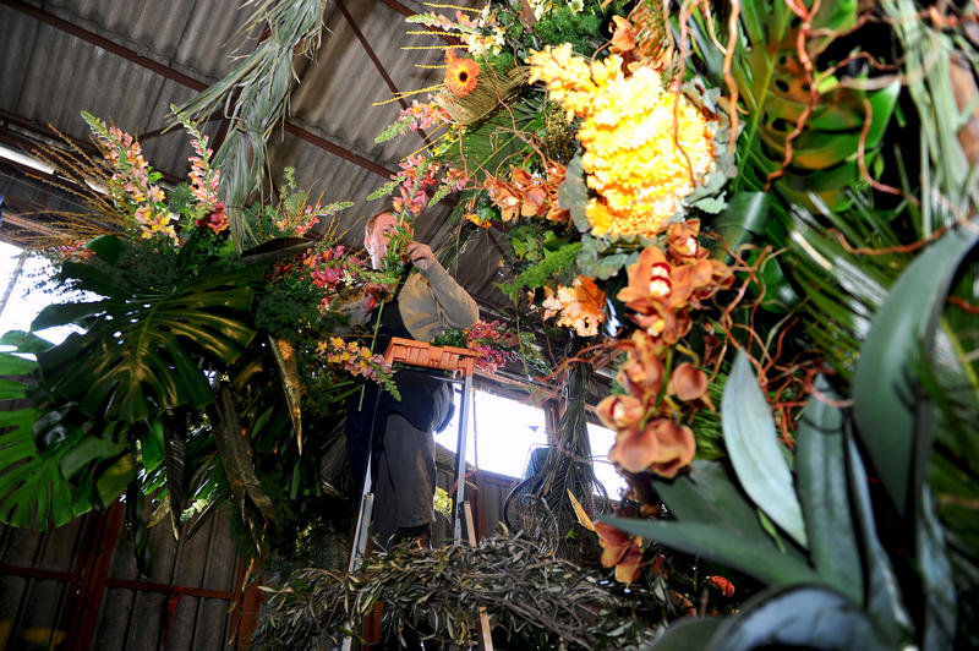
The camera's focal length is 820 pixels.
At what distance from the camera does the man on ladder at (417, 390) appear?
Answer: It's about 388.9 cm away.
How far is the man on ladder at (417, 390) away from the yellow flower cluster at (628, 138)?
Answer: Around 243.6 cm.
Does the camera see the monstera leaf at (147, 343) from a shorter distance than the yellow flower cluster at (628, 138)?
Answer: No.
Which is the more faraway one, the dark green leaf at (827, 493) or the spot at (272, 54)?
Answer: The spot at (272, 54) is deeper.
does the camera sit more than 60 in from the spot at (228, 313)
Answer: Yes.
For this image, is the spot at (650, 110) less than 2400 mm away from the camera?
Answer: Yes.
